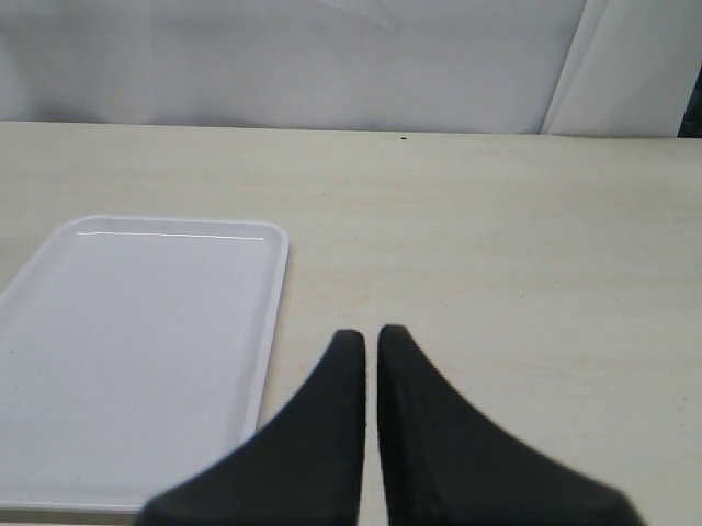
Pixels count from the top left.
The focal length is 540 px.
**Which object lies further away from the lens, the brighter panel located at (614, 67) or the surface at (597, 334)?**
The brighter panel located at (614, 67)

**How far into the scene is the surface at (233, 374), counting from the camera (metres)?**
0.341 metres

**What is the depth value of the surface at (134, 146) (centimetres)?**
60.9 centimetres

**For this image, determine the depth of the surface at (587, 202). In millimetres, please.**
545 millimetres

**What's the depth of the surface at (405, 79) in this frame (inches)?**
25.5 inches

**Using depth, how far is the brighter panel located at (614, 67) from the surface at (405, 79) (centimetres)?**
24.0 centimetres

